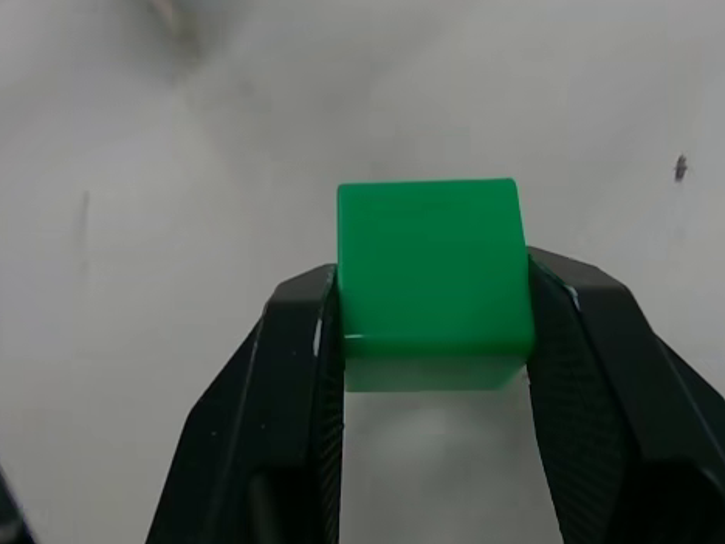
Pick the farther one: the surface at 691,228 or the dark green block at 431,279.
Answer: The surface at 691,228.
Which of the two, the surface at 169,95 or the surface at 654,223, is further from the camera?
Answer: The surface at 169,95.
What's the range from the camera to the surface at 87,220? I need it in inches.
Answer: Around 6.2 inches.
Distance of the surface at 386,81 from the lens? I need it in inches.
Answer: Around 6.5 inches.
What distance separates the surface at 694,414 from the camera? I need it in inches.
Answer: Around 2.4 inches.
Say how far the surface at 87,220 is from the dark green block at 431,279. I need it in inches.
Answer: Around 4.2 inches.
